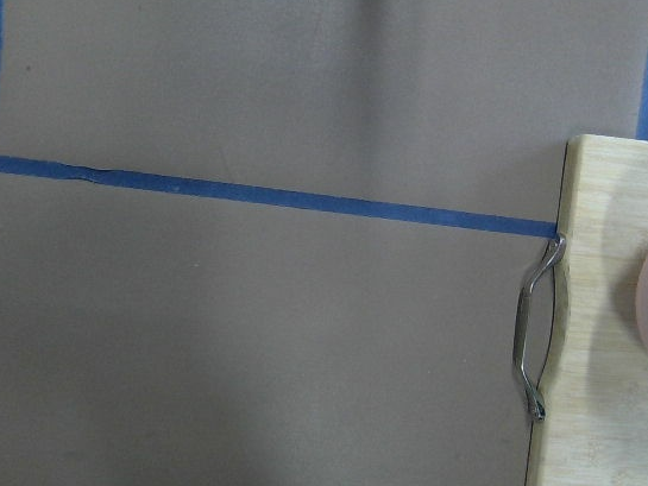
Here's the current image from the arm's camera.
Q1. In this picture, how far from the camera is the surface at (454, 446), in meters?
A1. The depth is 0.352 meters.

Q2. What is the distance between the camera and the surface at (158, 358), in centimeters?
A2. 33.2 centimeters from the camera.

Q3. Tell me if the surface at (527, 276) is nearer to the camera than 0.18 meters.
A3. no

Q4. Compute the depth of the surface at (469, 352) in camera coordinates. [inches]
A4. Roughly 13.8 inches.

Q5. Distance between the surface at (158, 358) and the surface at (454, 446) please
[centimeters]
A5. Around 19.5 centimeters, point to point.

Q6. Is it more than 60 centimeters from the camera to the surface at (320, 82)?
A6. no

